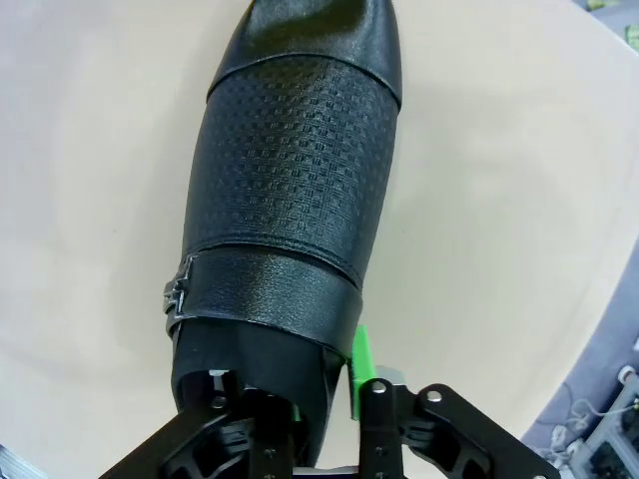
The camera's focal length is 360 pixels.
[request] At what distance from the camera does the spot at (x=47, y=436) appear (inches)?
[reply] Approximately 10.5 inches
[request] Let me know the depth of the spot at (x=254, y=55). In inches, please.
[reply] Approximately 5.1 inches
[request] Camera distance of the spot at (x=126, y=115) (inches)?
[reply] Approximately 6.8 inches
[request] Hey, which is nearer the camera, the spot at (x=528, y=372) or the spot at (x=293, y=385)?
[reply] The spot at (x=293, y=385)
